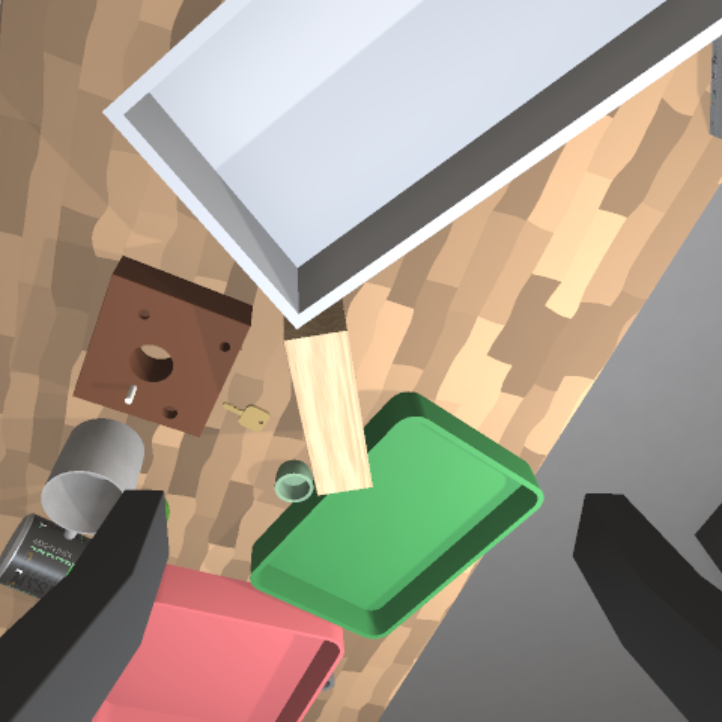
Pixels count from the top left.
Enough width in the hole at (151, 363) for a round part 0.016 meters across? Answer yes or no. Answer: Yes
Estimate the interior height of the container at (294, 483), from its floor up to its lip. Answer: About 0.018 meters
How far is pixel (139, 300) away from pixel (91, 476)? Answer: About 0.210 meters
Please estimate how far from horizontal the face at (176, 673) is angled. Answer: About 0 deg
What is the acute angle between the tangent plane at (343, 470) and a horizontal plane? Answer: About 0 deg
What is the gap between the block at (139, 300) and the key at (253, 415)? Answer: About 0.011 meters
